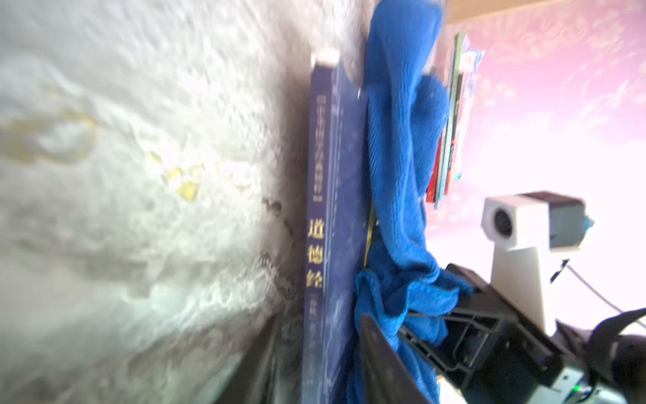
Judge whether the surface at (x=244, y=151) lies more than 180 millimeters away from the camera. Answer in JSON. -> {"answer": false}
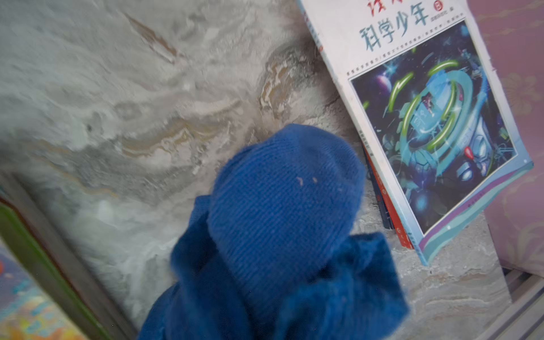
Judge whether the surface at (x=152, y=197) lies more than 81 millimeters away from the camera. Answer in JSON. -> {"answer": true}
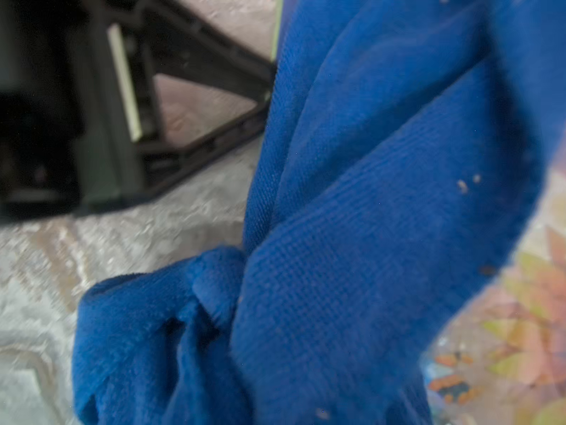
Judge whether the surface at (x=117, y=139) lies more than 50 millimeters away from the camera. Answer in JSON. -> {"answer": true}
